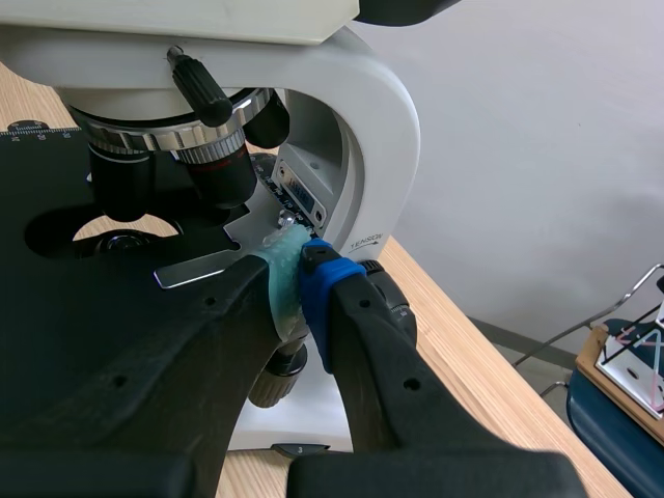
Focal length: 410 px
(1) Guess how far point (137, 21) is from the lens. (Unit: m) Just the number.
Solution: 0.090
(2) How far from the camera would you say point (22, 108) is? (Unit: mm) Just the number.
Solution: 472
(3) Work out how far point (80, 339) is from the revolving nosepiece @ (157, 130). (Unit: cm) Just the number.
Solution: 7.1
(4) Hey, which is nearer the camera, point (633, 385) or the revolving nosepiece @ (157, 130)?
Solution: revolving nosepiece @ (157, 130)
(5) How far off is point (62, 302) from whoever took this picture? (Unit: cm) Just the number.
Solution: 13.4
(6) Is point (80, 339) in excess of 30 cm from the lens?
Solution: no
